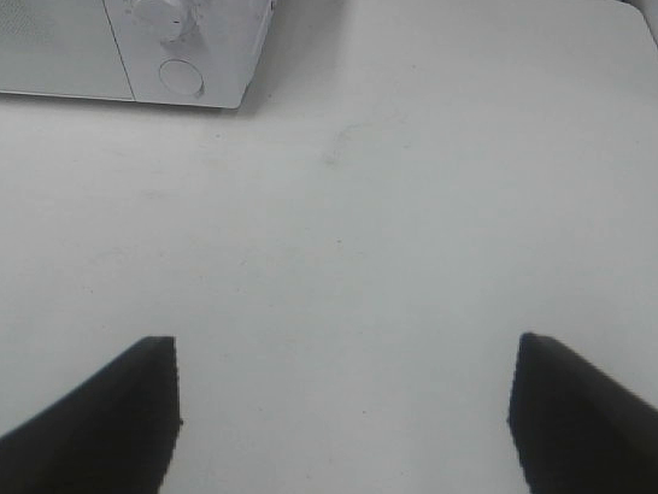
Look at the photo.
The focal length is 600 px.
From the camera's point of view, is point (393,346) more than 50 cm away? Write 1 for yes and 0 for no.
0
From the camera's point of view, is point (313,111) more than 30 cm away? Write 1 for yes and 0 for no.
1
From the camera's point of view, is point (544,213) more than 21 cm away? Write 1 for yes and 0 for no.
1
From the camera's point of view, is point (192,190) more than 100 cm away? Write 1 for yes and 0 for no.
0
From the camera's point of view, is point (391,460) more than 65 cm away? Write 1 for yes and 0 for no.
0
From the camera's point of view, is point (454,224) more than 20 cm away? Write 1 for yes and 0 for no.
1
